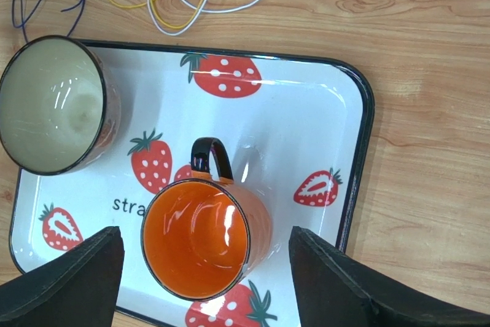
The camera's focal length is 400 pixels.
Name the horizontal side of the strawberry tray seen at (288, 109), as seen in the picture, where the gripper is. Left
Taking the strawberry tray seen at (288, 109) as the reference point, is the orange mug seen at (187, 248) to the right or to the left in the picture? Left
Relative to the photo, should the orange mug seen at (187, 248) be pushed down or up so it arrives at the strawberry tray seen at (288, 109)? Up
